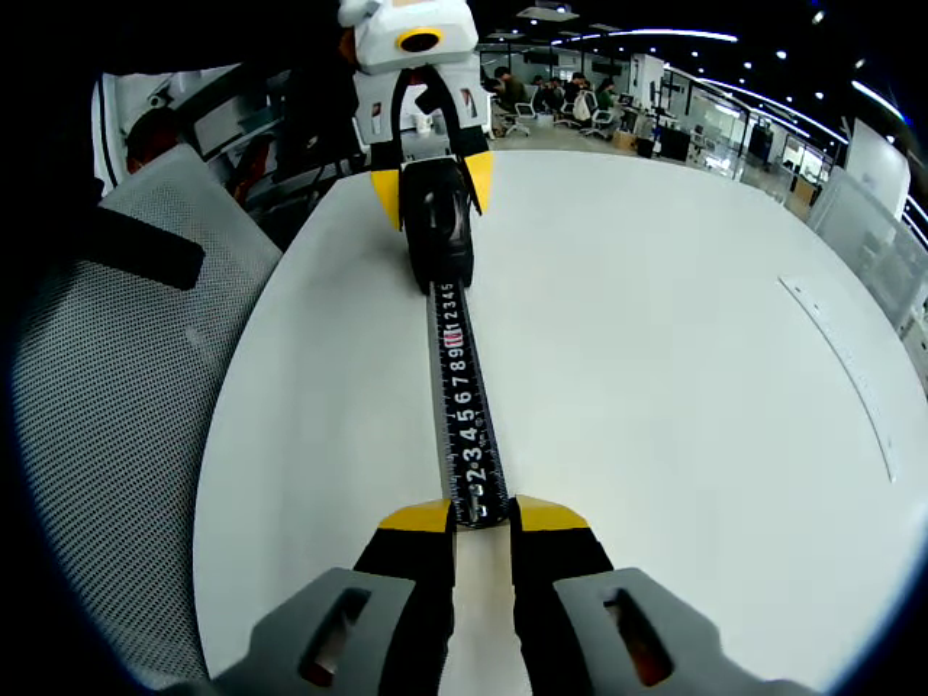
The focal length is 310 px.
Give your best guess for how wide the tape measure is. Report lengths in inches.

Around 0.8 inches

